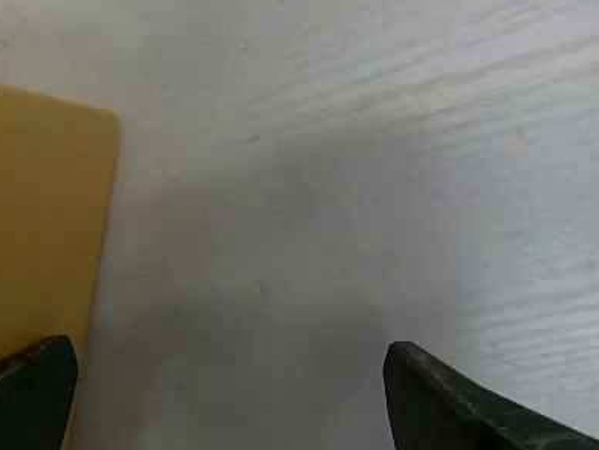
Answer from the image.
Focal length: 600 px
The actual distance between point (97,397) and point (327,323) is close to 7.3 cm.
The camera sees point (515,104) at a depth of 15.2 cm.
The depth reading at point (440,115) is 15.4 cm.
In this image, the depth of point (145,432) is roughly 17.1 cm.
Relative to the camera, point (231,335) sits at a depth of 16.5 cm.
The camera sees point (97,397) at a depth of 17.1 cm.
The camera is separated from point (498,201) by 15.4 cm.
